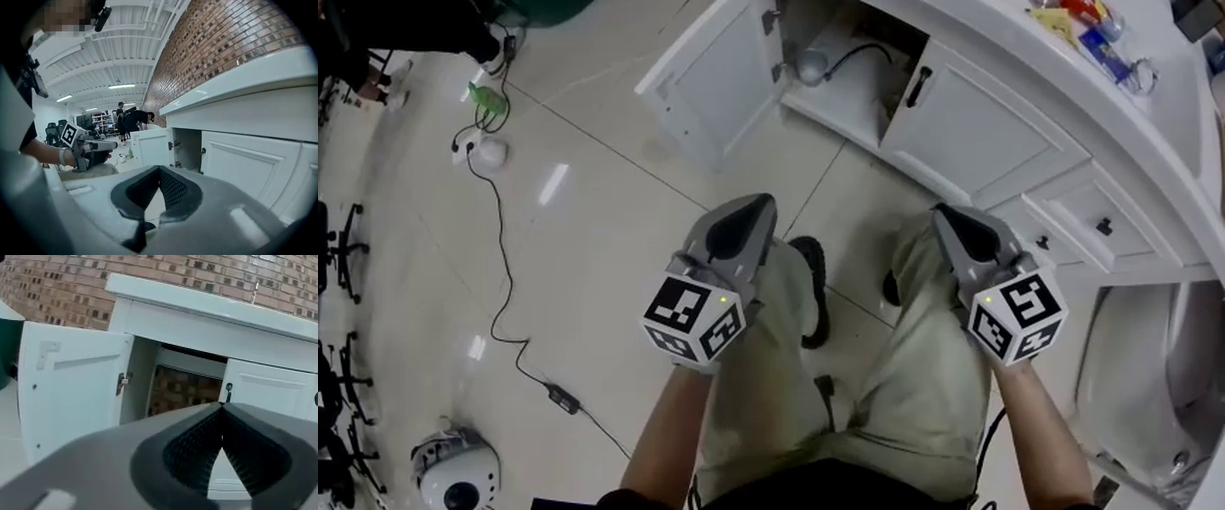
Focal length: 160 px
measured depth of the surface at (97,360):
0.342 m
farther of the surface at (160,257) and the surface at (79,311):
The surface at (79,311)
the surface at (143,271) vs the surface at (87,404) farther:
The surface at (143,271)
